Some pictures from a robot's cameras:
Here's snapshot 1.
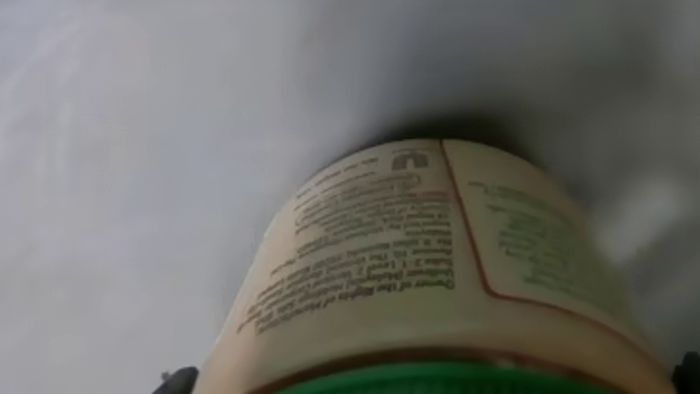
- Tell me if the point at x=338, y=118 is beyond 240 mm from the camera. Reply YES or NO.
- NO
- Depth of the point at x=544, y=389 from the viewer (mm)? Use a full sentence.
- The point at x=544, y=389 lies at roughly 61 mm from the camera.
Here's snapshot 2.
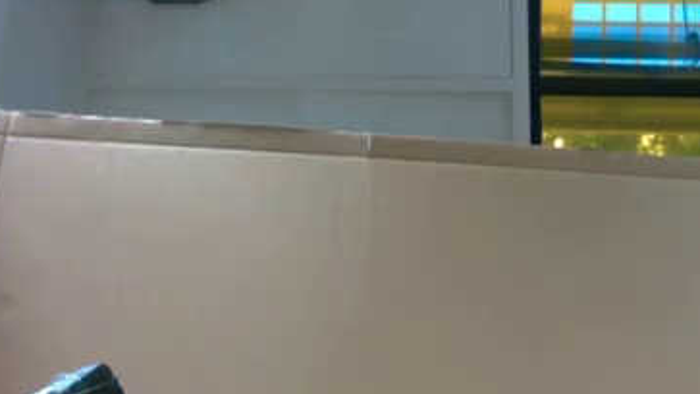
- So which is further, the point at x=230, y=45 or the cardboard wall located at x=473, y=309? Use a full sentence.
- Of the two, the point at x=230, y=45 and the cardboard wall located at x=473, y=309, the farther is the point at x=230, y=45.
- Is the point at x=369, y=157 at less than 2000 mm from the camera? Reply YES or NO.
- YES
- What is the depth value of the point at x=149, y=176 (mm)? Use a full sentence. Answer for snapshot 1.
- The distance between the camera and the point at x=149, y=176 comes out to 119 mm.
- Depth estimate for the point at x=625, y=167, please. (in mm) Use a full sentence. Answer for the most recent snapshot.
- Relative to the camera, the point at x=625, y=167 sits at a depth of 807 mm.
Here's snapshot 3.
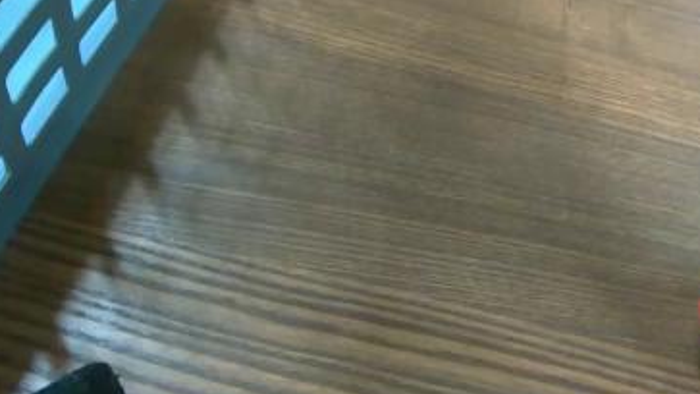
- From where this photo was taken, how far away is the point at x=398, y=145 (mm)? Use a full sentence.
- Relative to the camera, the point at x=398, y=145 sits at a depth of 289 mm.
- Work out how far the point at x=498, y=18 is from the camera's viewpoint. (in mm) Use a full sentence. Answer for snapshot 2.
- Measured from the camera, the point at x=498, y=18 is 2500 mm away.
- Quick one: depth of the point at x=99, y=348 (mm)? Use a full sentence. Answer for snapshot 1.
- The depth of the point at x=99, y=348 is 138 mm.
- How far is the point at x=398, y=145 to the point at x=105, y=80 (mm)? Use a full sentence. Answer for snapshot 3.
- The distance separating the point at x=398, y=145 and the point at x=105, y=80 is roughly 123 mm.
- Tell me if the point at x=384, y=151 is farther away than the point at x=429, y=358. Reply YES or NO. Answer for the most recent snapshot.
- YES
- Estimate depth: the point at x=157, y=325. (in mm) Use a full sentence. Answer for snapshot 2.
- The point at x=157, y=325 sits 809 mm from the camera.
